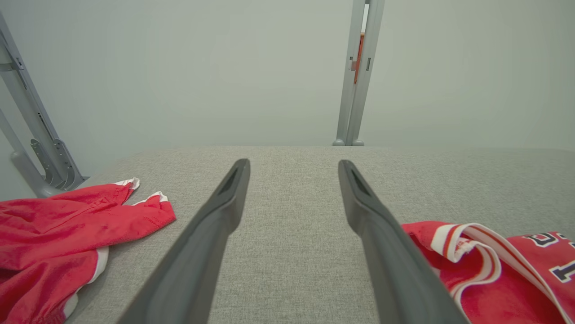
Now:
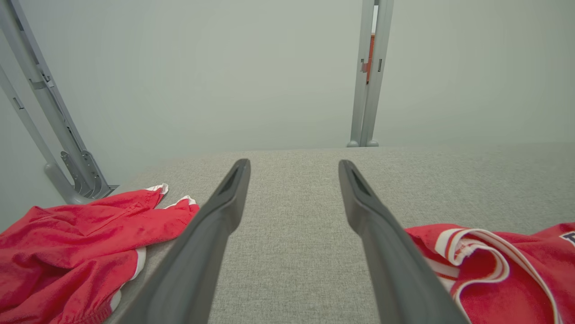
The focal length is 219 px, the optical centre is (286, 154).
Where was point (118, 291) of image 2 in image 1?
[74, 296]
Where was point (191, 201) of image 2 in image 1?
[163, 198]
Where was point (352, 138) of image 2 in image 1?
[338, 137]
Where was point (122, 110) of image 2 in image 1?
[98, 97]
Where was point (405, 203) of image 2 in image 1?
[387, 205]
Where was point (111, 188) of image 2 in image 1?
[84, 180]
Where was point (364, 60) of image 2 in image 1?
[352, 58]
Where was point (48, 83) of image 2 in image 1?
[20, 66]
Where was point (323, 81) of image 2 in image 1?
[310, 77]
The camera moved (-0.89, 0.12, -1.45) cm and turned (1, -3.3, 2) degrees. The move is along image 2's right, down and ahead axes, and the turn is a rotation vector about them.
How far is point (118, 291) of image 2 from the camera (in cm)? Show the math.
Match in image 1: (74, 296)
Lens distortion: too large to triangulate
Estimated depth: about 19.2 cm
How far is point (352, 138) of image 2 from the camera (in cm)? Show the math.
Match in image 1: (338, 137)
Lens distortion: small
With the camera's turn undone = (338, 137) rotated by (-1, 3.3, -2) degrees = (351, 139)
Parallax in x = 351 - 352 = -1 px, too small to triangulate
Estimated depth: about 74.7 cm
